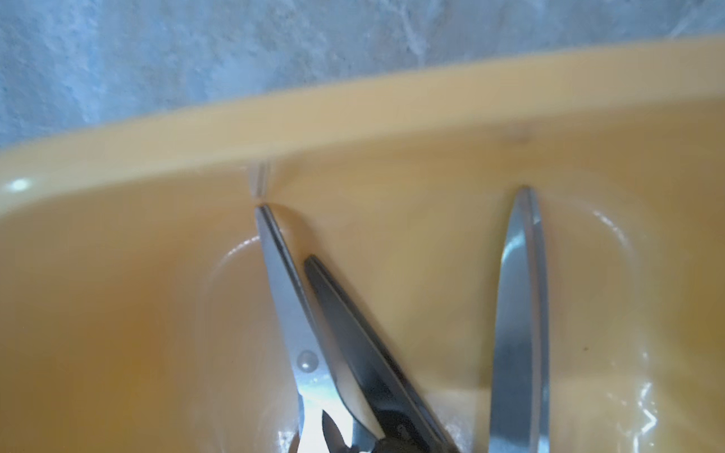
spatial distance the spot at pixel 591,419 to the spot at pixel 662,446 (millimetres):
21
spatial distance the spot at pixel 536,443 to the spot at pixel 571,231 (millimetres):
57
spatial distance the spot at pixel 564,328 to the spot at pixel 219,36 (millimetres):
125
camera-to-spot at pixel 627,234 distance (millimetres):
97
